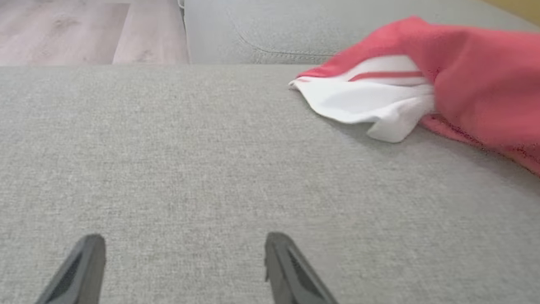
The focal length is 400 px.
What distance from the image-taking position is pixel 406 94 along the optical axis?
0.884 ft

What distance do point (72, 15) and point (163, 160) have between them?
196.2 cm

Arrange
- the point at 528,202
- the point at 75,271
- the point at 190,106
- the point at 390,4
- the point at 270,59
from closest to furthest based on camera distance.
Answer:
the point at 75,271 < the point at 528,202 < the point at 190,106 < the point at 270,59 < the point at 390,4

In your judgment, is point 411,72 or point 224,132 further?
point 411,72

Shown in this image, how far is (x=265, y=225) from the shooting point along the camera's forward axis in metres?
0.18

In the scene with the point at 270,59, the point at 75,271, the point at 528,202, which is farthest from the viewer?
the point at 270,59

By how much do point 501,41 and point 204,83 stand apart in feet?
0.60

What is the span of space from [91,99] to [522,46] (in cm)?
24.8

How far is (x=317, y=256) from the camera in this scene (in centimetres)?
16.9

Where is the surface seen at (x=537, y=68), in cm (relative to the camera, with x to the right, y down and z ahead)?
(12.6, -3.8, 22.7)

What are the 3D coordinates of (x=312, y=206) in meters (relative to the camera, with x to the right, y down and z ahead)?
(0.019, 0.025, 0.195)

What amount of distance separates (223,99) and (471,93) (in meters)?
0.14

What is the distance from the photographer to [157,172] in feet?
0.66

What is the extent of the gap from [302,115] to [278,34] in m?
0.35

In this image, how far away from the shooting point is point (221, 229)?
0.17 metres

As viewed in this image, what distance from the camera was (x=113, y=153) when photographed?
21.2 cm

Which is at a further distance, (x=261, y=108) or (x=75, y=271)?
(x=261, y=108)

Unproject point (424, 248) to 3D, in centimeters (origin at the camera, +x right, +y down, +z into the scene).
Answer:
(6.5, 4.1, 18.3)

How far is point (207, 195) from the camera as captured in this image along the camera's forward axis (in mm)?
192

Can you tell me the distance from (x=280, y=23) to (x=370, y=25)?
12.4cm

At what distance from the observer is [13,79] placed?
0.30m

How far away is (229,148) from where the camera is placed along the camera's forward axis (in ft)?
0.75

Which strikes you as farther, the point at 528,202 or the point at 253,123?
the point at 253,123
